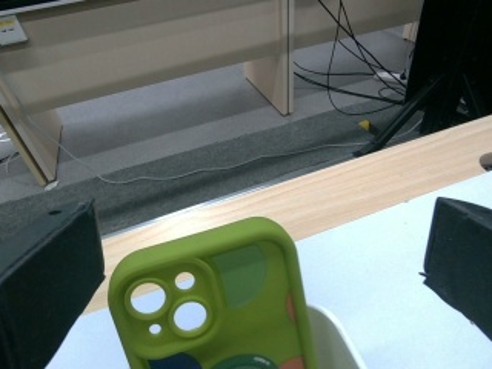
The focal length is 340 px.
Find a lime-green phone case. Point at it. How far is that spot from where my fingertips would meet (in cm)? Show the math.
Where the fingertips would meet: at (264, 206), depth ≈ 11.4 cm
Lime-green phone case: at (219, 319), depth ≈ 13.3 cm
Ahead = object depth - fingertip depth = 13.3 - 11.4 = 1.9 cm
Right of the fingertips ≈ -1.6 cm
Down from the fingertips ≈ 4.6 cm
Straight-line distance = √(ahead² + right² + down²) = √(1.9² + (-1.6)² + 4.6²) = 5.2 cm
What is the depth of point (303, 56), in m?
2.178
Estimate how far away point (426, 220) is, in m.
0.302
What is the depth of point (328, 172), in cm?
39.7
